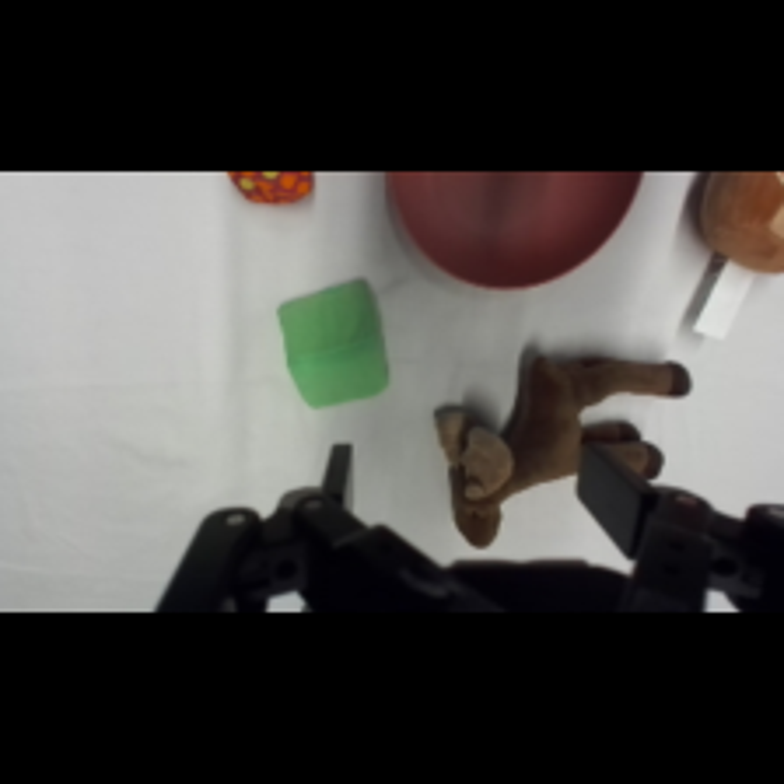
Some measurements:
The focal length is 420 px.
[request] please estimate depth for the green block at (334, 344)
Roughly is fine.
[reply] Around 34 centimeters.
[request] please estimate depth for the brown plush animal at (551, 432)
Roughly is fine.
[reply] Around 36 centimeters.
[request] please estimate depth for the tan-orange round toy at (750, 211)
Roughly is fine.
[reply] Around 29 centimeters.
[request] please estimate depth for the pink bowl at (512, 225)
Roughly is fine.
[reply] Around 35 centimeters.
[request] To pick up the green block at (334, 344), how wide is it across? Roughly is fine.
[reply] Around 8 centimeters.
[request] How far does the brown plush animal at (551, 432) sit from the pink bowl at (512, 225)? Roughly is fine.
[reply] Around 18 centimeters.
